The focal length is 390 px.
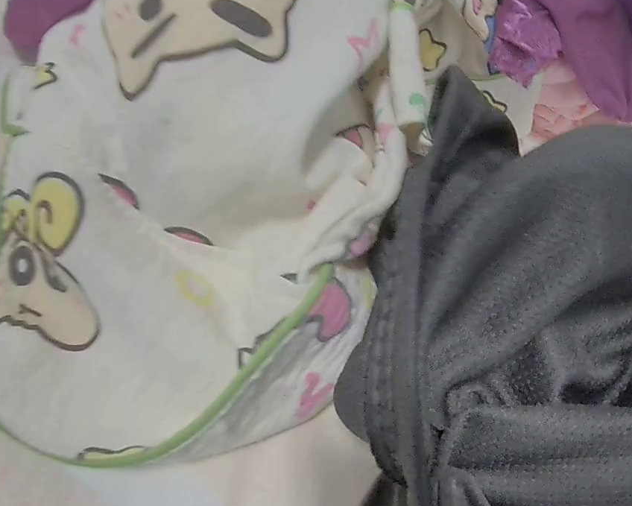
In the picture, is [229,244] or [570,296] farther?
[229,244]

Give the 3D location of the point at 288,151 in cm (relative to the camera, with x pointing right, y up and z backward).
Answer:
(-0.7, 2.2, -8.6)

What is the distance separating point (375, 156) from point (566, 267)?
56mm

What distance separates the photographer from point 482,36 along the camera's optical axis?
5.67 inches

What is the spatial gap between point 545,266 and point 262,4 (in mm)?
88

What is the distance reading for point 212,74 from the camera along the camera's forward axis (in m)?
0.08

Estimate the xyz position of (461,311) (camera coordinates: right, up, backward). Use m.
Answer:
(0.030, -0.012, -0.077)

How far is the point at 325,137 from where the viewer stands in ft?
0.30

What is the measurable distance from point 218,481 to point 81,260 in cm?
5.7

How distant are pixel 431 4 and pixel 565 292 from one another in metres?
0.12

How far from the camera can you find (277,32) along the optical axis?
3.36 inches

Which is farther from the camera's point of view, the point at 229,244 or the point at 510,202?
the point at 229,244

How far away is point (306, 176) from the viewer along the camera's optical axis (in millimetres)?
90

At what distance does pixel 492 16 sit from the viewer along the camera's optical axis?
5.62 inches

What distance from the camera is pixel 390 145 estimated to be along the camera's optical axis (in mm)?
103

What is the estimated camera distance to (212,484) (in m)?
0.08

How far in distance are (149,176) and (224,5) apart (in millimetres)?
42

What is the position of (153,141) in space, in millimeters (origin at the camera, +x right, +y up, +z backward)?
(-36, 24, -85)

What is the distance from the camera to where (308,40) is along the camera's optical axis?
8.7 centimetres

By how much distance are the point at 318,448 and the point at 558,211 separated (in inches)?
3.08

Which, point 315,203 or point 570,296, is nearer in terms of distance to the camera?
point 570,296
